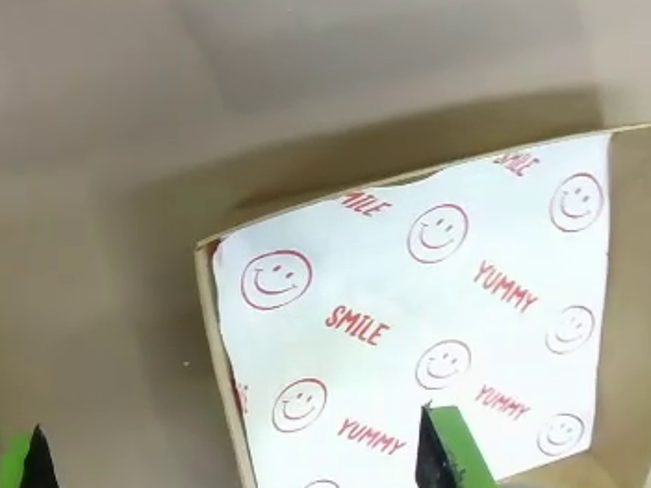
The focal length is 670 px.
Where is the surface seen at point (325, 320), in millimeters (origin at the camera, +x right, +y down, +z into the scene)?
(0, 20, 175)

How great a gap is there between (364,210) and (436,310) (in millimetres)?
42

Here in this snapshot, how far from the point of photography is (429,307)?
0.19 meters

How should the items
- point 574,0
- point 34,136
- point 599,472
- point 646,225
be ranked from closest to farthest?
1. point 34,136
2. point 574,0
3. point 646,225
4. point 599,472

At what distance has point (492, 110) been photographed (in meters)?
0.17

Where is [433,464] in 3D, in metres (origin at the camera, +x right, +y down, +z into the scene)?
(0.023, 0.045, 0.131)

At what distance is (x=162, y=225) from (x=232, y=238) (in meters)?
0.02

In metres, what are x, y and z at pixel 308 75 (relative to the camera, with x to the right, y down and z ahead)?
(-0.003, -0.039, 0.151)

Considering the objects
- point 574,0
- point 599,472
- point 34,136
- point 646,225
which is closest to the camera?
point 34,136

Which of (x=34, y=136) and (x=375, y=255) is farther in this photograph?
(x=375, y=255)

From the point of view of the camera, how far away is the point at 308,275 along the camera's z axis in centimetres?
16.5

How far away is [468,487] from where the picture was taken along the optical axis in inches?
4.39

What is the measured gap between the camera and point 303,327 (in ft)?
0.56

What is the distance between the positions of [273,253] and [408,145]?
0.04 metres

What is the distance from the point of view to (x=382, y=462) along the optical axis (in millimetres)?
208

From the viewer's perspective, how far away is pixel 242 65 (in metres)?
0.15

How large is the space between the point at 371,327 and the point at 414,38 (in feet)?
0.26

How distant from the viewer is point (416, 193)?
170mm

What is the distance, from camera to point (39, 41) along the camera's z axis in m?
0.13

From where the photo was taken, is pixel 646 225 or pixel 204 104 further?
pixel 646 225

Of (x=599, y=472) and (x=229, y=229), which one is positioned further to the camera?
(x=599, y=472)

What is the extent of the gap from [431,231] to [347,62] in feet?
0.17
